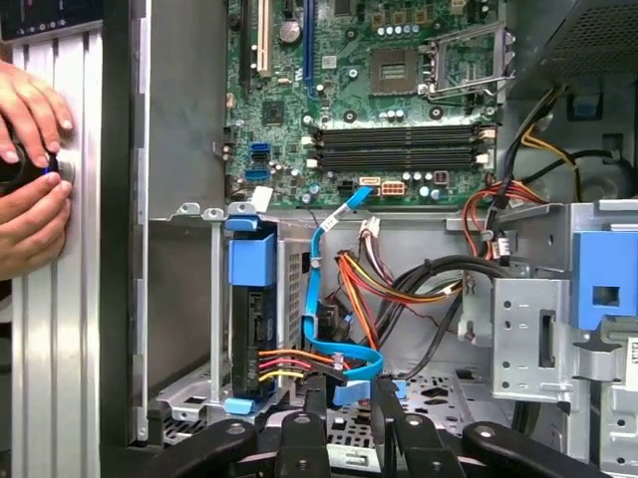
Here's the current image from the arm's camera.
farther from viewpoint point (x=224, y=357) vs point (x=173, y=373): Point (x=173, y=373)
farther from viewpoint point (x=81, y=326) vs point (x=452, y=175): Point (x=81, y=326)
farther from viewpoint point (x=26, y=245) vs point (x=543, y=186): Point (x=26, y=245)
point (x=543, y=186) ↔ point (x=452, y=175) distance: 0.08 m
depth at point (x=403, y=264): 0.36 m
